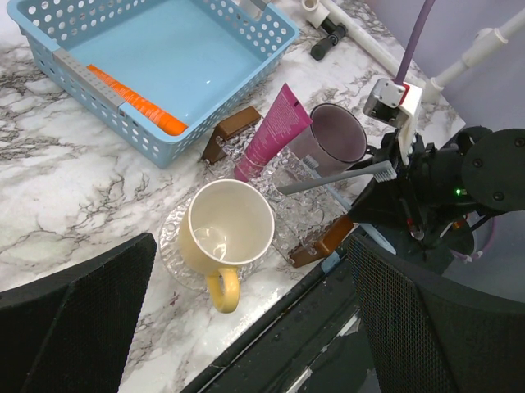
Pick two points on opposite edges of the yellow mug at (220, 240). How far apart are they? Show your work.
Real size: about 9.3 cm
Opposite edges: (203, 274), (250, 186)
Size in the image = sqrt((250 - 203)^2 + (274 - 186)^2) = 100 px
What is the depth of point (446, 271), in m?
0.522
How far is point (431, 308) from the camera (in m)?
0.077
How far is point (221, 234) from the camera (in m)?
0.387
